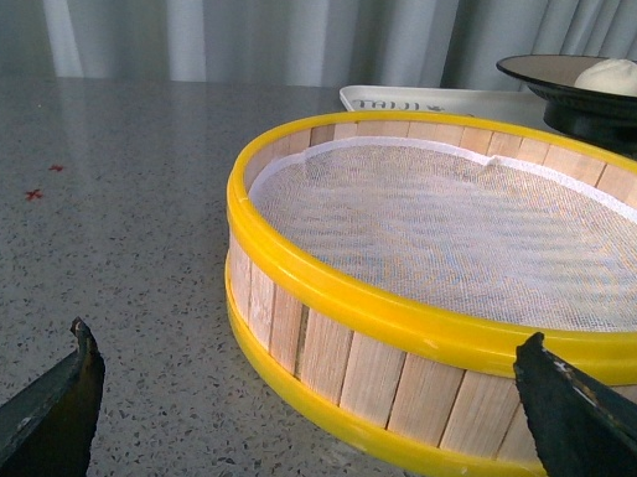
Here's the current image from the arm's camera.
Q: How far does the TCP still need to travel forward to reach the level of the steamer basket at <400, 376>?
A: 4 centimeters.
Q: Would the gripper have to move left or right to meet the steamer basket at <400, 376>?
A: Right.
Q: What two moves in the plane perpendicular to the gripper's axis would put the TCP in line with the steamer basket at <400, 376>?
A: Right 4 centimeters and down 4 centimeters.
